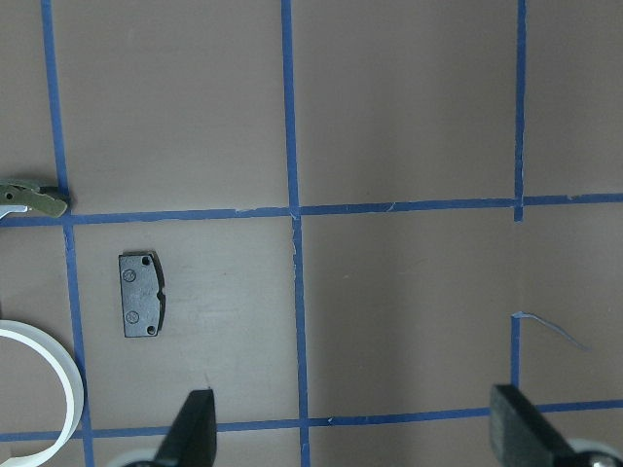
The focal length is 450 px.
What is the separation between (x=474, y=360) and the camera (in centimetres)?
50.8

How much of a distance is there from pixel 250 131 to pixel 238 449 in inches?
13.86

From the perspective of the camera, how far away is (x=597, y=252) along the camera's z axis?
0.500 metres

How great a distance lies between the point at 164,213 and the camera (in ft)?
1.565

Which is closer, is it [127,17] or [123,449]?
[127,17]

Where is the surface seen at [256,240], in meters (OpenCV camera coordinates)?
(-0.062, 0.006, 0.484)

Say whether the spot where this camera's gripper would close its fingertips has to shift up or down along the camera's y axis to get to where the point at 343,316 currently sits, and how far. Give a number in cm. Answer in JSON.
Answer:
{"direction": "down", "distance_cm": 3.2}

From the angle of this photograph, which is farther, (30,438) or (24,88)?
(30,438)

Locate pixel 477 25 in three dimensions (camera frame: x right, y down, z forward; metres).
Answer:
(0.170, -0.218, 0.468)

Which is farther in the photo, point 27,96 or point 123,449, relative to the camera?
point 123,449

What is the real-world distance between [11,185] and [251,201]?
237 mm

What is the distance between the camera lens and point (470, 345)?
0.506 metres

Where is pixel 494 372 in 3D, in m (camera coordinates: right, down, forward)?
(0.205, 0.155, 0.511)

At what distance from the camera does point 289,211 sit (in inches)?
18.98

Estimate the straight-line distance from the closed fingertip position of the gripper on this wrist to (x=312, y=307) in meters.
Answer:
0.336

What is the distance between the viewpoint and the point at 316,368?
0.503 metres

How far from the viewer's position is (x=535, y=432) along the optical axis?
0.116 metres

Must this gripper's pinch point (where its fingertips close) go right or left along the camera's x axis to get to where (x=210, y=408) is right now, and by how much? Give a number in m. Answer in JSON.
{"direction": "left", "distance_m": 0.045}

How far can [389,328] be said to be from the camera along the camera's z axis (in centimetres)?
50.1

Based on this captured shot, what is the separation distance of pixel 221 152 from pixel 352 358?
0.266m

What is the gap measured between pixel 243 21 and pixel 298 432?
44.6cm

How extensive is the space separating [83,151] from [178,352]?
23.6 cm

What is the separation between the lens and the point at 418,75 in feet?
1.547

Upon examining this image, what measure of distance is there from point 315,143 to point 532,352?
0.338 m

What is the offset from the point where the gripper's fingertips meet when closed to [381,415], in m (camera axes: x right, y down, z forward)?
(0.063, 0.147, 0.351)
